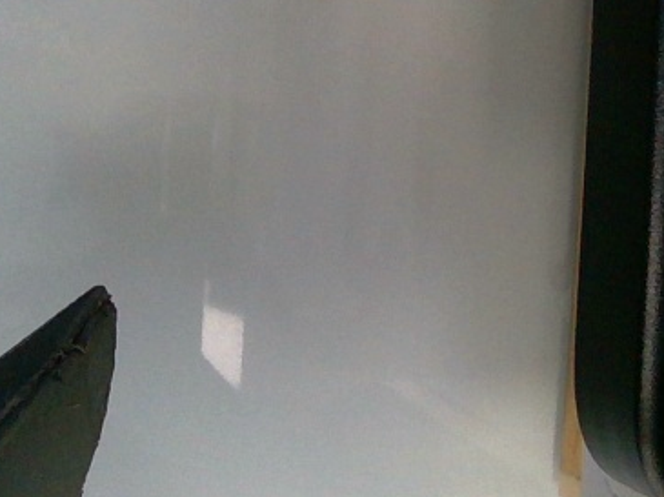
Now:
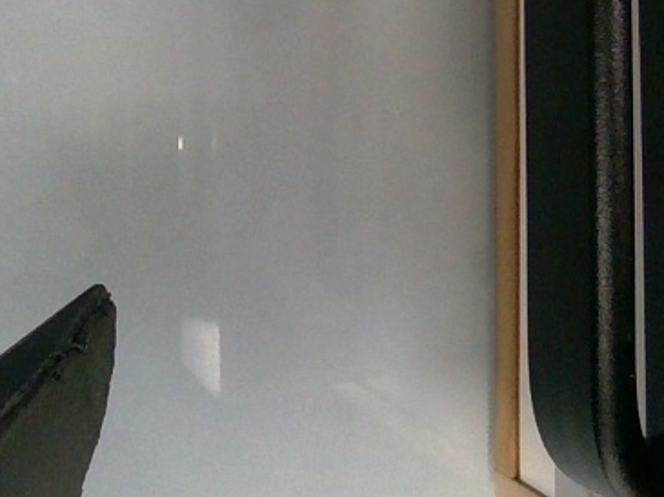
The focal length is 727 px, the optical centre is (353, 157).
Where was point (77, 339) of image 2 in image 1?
on the gripper
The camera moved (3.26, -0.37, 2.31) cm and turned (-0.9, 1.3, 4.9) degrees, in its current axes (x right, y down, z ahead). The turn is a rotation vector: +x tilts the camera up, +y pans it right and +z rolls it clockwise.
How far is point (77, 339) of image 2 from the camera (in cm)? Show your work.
Match in image 1: it moves with the camera, so can't triangulate
Depth by eye ≈ 8.6 cm
